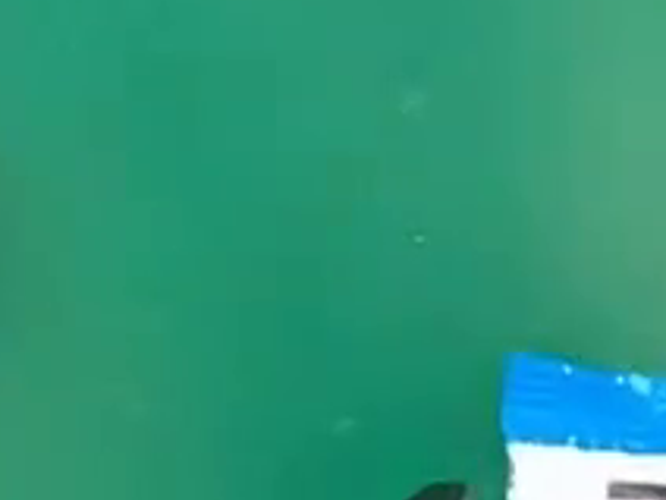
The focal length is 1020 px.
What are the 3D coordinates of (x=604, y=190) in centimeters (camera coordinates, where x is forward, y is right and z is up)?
(15.2, 4.1, 0.9)

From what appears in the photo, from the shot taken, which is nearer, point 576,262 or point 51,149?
point 576,262

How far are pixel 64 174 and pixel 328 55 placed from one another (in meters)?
0.044

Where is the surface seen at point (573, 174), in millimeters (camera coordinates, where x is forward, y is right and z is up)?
(153, 36, 12)

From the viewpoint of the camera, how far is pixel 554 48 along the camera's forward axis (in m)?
0.158

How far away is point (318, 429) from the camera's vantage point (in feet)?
0.504

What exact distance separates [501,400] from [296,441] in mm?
31

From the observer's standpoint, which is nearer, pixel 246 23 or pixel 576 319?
pixel 576 319

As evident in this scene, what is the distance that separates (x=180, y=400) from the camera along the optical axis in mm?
159

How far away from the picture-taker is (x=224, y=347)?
15.9 cm

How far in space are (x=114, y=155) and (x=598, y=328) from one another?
78 mm

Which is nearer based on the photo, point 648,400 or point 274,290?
point 648,400

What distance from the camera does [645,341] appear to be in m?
0.145

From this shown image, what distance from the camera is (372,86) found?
163 mm

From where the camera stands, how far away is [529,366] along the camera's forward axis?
0.144m

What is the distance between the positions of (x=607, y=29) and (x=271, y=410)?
0.252 ft

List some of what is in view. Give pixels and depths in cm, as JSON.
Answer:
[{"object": "green desk", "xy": [513, 83], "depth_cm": 15.8}]

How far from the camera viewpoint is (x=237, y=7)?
0.560 feet
